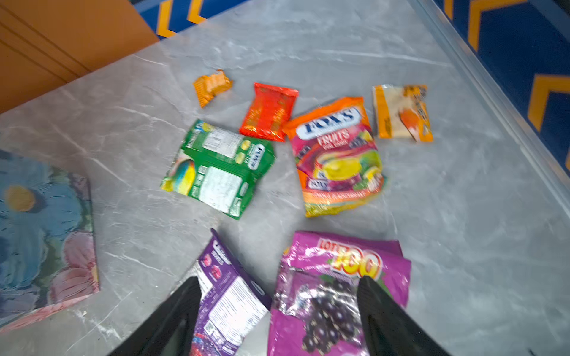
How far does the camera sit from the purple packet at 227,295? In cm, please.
27.0
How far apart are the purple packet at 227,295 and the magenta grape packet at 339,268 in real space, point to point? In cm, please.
15.4
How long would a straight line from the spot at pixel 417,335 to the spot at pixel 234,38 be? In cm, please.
51.4
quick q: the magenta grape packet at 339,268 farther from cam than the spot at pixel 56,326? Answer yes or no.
No.
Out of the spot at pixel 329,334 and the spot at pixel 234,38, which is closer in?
spot at pixel 329,334
